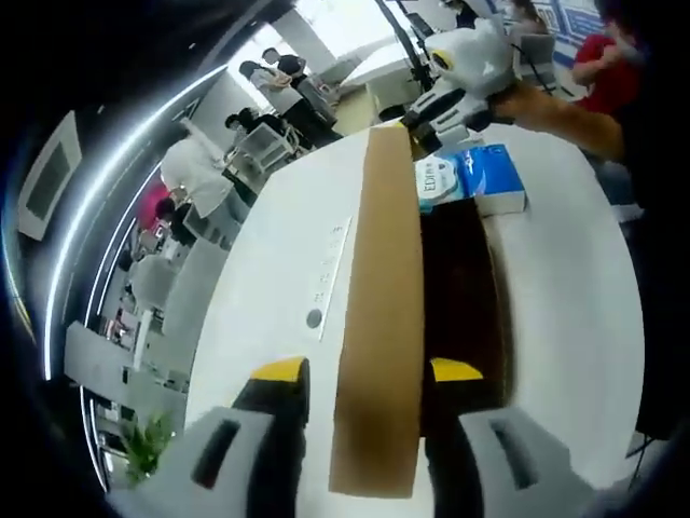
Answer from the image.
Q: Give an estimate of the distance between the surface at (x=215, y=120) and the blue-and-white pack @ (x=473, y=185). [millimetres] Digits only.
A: 6148
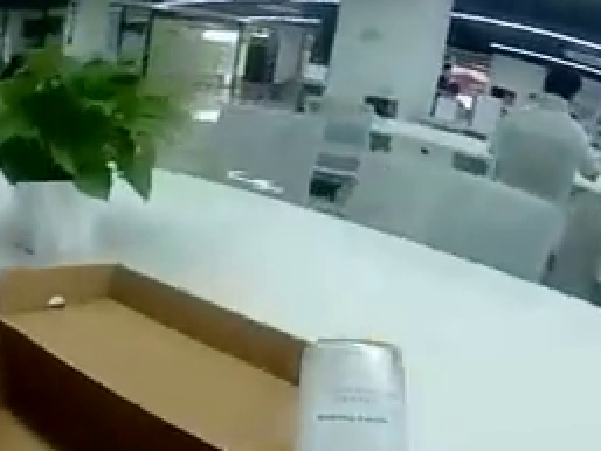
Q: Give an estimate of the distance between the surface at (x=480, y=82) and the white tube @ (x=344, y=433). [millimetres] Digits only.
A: 5316
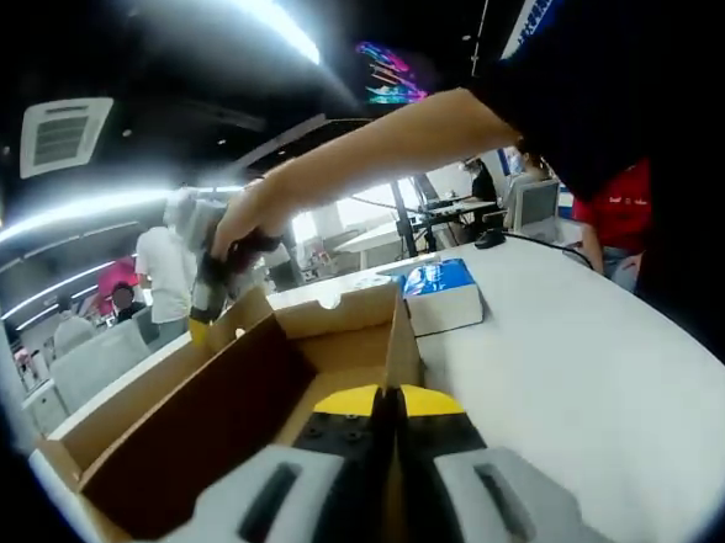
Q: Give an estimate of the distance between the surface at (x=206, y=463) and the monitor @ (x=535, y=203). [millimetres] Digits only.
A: 1834
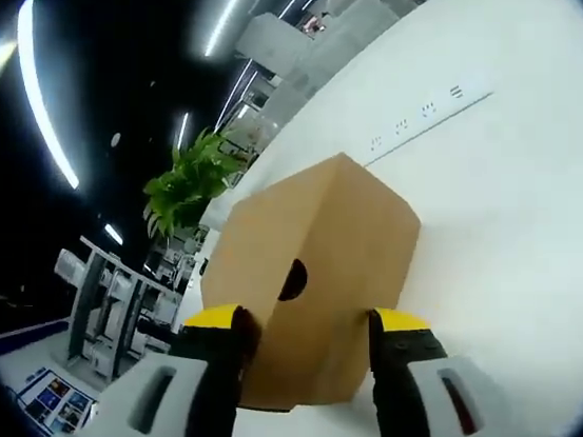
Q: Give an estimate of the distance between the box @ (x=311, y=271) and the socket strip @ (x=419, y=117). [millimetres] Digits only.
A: 230
